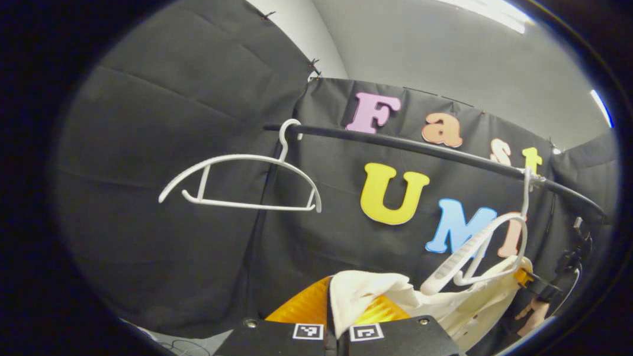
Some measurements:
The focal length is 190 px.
### Say whether pixel (482, 180) is located less than 40 centimeters from the camera that shot this.
No

### What's the z-distance of pixel (369, 75) from the camera?
239.9 centimeters

### I'd like the distance from the camera to pixel (376, 131).
98.9 centimeters

### Is distance camera to pixel (182, 229) smaller than 200 centimeters?
Yes

### What's the distance from my viewpoint to pixel (195, 115)?
61.6 centimeters

### how far pixel (182, 229) from pixel (365, 73)
296.5 centimeters

